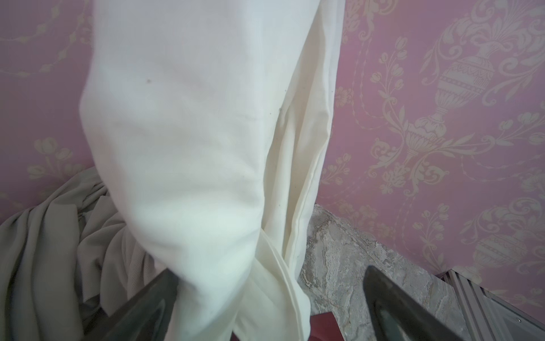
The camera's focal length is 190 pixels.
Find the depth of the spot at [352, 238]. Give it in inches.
20.0
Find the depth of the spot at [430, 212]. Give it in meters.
0.508
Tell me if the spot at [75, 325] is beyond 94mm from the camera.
yes
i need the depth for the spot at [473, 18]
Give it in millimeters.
369
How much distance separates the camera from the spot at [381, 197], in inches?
21.8
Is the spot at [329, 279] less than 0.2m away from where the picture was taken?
no
